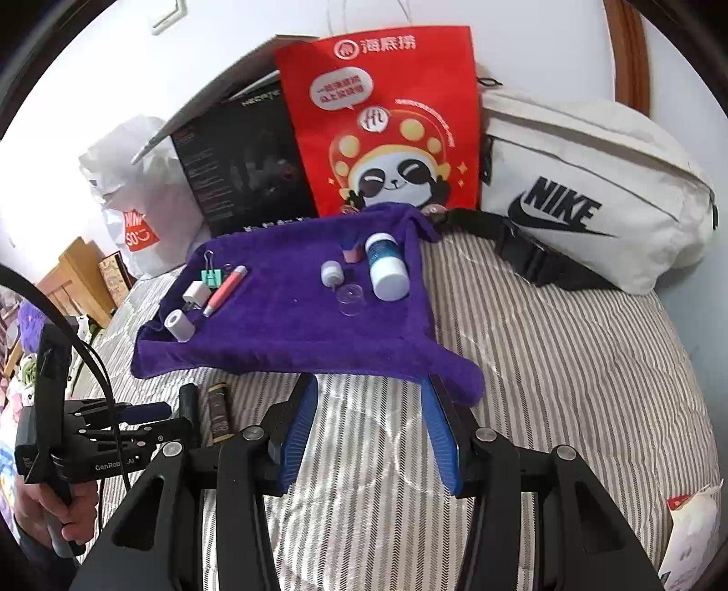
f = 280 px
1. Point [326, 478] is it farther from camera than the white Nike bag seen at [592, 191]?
No.
